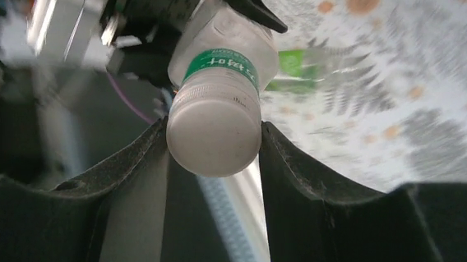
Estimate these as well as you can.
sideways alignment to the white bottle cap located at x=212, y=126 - 0.1cm left
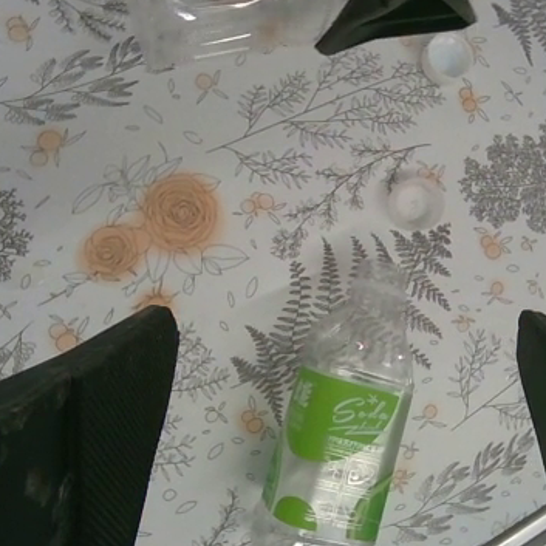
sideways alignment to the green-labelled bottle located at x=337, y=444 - 0.2cm left
